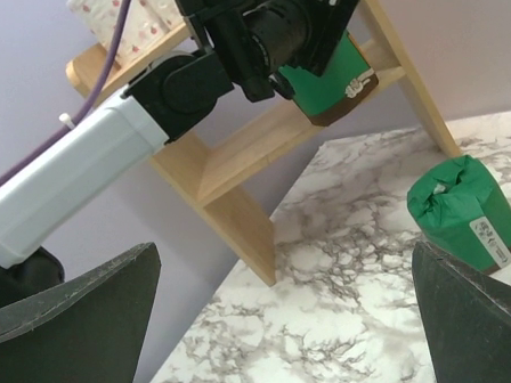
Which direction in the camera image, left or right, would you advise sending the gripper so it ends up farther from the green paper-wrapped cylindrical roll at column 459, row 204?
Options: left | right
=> left
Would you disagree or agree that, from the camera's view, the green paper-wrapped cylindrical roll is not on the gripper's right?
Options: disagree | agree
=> disagree
